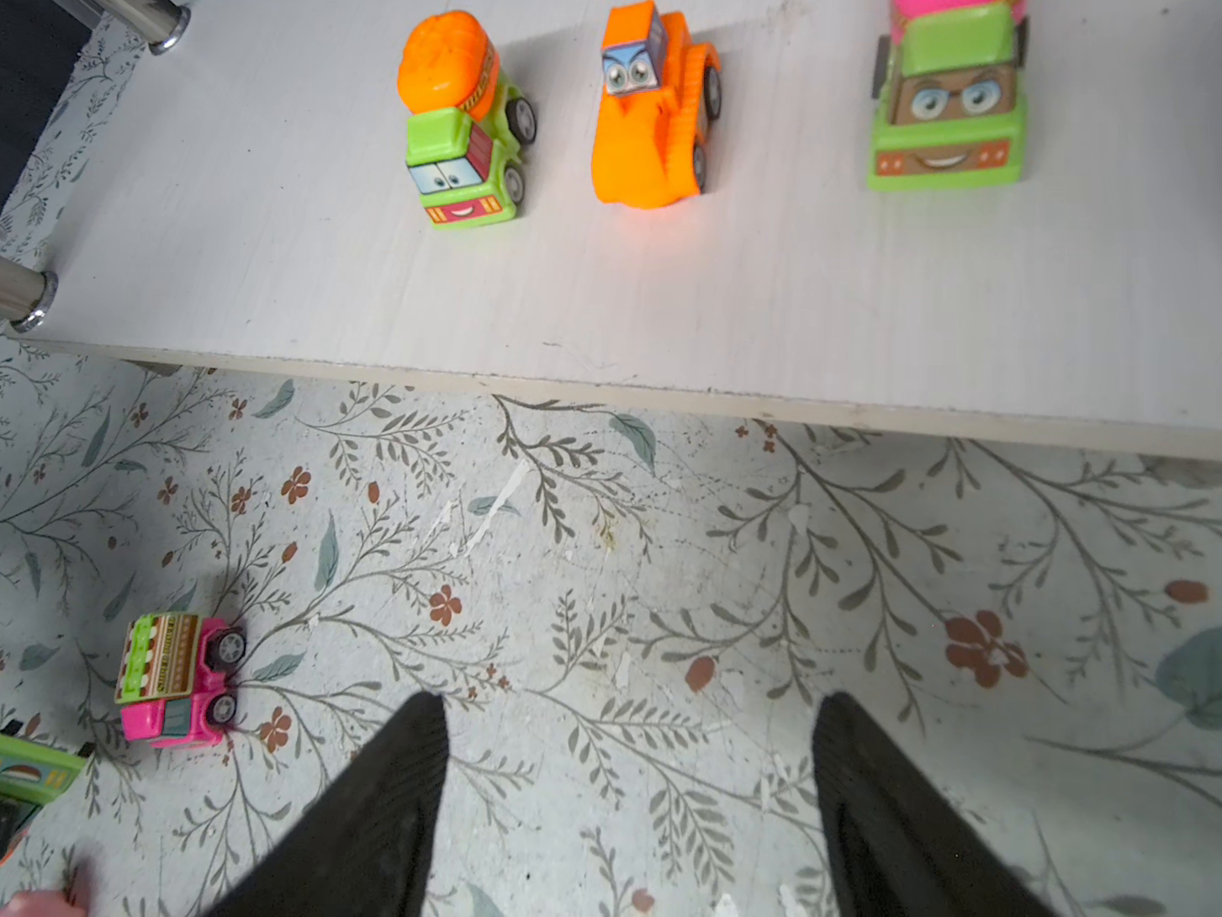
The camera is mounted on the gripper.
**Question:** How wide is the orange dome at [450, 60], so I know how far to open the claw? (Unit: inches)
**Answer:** Approx. 1.0 in

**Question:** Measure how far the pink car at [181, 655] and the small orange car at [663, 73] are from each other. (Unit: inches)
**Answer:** Approx. 10.6 in

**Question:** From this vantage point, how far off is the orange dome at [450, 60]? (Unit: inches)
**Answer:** Approx. 6.1 in

